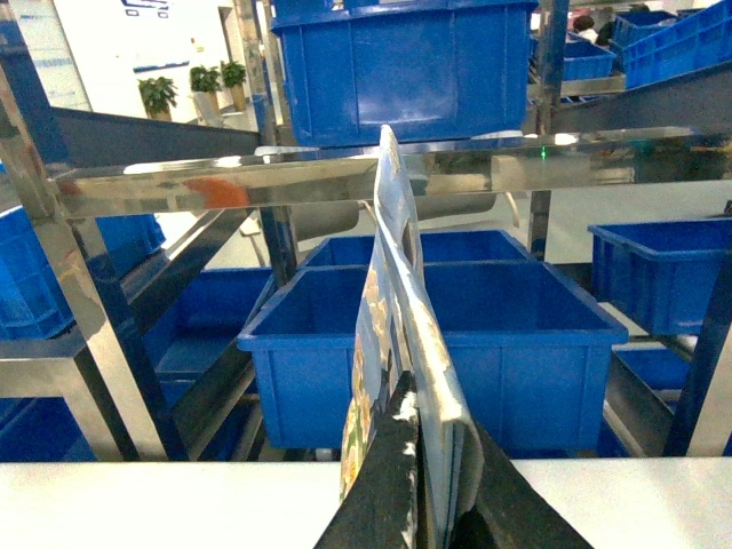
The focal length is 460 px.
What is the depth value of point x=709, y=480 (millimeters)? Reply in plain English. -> Looking through the camera, point x=709, y=480 is about 473 millimeters away.
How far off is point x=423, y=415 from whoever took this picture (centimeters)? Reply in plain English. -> Measured from the camera, point x=423, y=415 is 7.8 centimeters away.
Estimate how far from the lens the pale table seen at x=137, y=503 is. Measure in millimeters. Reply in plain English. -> From the viewpoint of this photo, the pale table seen at x=137, y=503 is 509 millimeters away.
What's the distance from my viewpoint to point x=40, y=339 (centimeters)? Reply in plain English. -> The depth of point x=40, y=339 is 56.5 centimeters.
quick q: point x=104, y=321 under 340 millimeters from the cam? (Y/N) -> N
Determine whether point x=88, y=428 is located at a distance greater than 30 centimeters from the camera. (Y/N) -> Y
